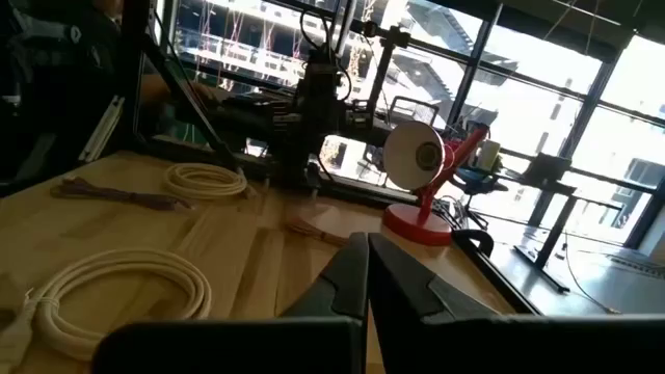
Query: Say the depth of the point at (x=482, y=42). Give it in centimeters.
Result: The point at (x=482, y=42) sits about 337.9 centimeters away.
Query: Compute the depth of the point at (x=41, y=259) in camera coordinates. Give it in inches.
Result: That's 13.7 inches.
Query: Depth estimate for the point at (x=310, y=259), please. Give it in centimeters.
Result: Maybe 49.5 centimeters.
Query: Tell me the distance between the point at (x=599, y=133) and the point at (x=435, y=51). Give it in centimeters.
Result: That's roughly 201.3 centimeters.
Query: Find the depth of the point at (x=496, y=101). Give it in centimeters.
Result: The point at (x=496, y=101) sits about 350.9 centimeters away.
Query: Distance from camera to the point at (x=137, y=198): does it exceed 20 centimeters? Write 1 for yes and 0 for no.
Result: 1
